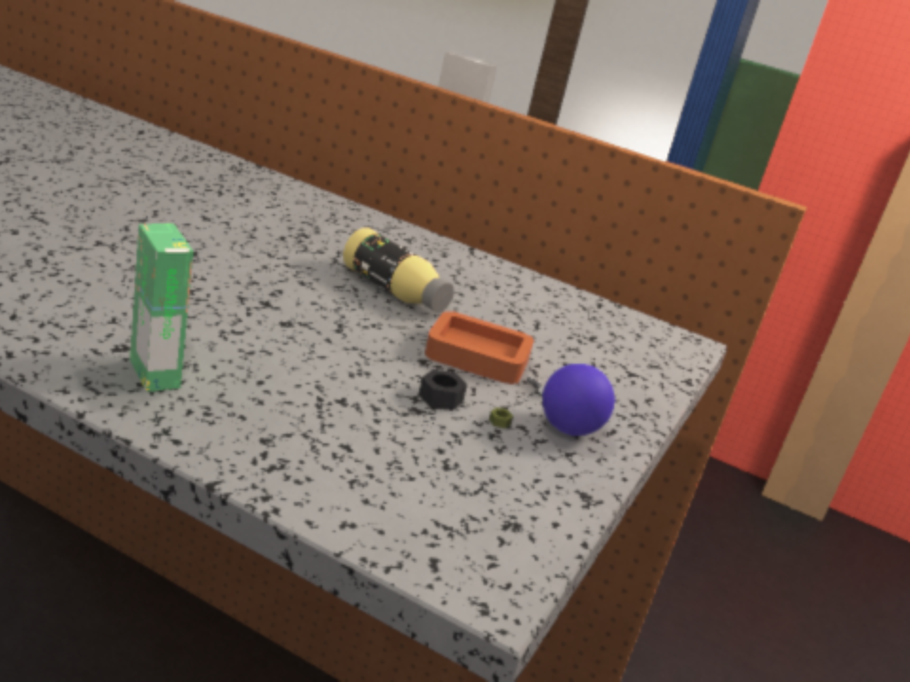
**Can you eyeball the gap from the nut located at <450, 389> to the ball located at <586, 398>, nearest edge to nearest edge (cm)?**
5.9 cm.

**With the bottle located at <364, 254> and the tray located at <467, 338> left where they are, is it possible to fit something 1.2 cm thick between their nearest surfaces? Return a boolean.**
True

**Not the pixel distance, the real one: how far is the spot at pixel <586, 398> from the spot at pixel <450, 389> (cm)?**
10.6 cm.

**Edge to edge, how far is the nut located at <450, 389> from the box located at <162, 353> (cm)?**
18.3 cm.

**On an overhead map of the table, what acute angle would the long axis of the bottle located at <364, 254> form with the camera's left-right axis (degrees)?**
43°.

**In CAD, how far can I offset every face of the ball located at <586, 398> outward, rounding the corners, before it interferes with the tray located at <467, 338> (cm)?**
4.4 cm.

